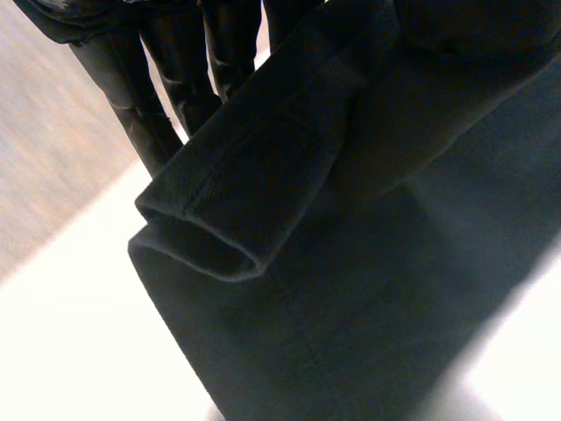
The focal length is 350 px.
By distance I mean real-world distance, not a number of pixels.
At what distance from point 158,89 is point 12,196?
31.8 centimetres

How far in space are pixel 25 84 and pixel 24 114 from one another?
0.156 ft

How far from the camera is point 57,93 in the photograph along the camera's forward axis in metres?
0.58

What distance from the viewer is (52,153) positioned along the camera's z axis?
1.963 ft

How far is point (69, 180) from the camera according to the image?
2.048ft

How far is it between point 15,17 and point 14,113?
14.3 cm

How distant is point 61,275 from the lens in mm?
489

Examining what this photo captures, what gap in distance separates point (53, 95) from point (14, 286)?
0.32 m

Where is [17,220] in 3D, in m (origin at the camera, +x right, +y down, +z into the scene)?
(-0.462, 0.013, 0.597)

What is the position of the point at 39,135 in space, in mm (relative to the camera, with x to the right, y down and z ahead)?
(-412, -133, 582)

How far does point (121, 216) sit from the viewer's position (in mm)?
539

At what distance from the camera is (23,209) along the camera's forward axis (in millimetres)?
597

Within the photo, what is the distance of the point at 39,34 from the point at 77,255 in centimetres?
36.0

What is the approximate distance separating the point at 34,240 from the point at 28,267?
0.06 meters

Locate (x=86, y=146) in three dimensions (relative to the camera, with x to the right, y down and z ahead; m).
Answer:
(-0.357, -0.122, 0.625)

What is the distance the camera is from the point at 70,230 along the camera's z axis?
0.60 metres

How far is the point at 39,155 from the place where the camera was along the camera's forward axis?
58.9 cm

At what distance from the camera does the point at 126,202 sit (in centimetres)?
56.9
